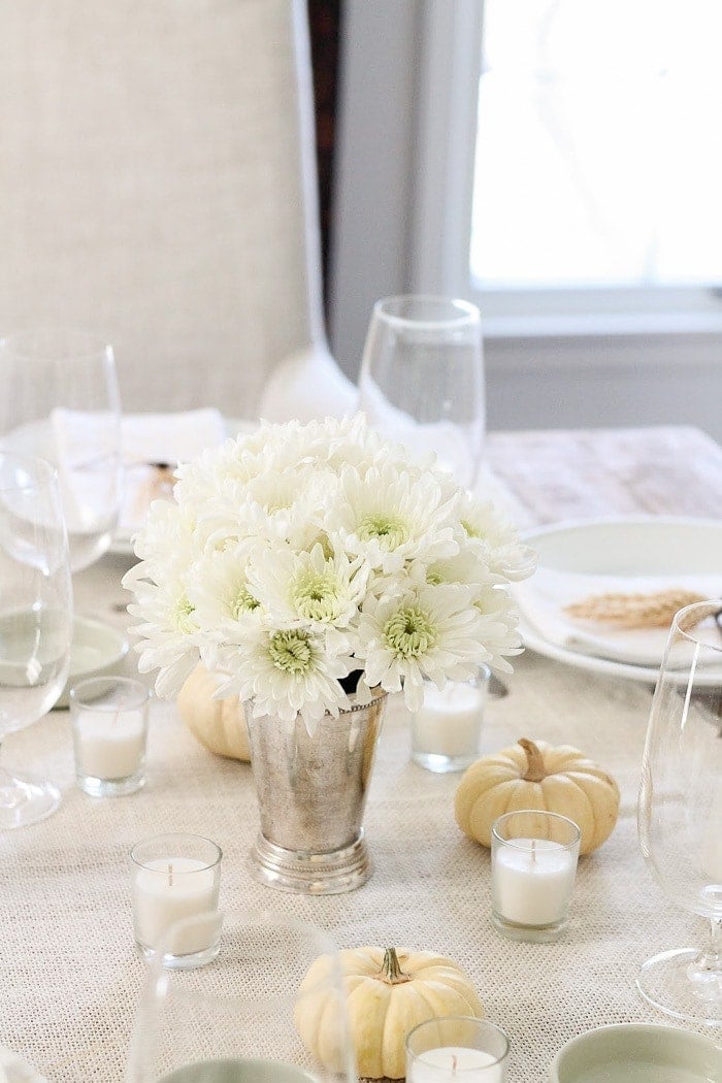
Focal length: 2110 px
The camera sees the white mini pumpkin at (537, 789) at a depth of 108.2 centimeters.
Of the two, the wine glass at (428, 380) and the clear glass votive holder at (176, 899), the one nearest the camera is the clear glass votive holder.
In this image, the depth of point (396, 386) is roughly 133.4 centimeters.
The vector from the tarnished silver vase at (313, 799) to the wine glass at (428, 380) has a length of 37.4 centimeters.
Of point (469, 602) and point (90, 191), the shallower in depth is point (469, 602).
Measured from the camera, the bouquet of white flowers at (322, 571) is 97.0 centimeters away.
Seen from the camera, the tarnished silver vase at (313, 799) lies at a depth of 104.0 centimeters.
The vector from the white mini pumpkin at (537, 789) to the clear glass votive holder at (176, 899) has a length of 21.4 centimeters.
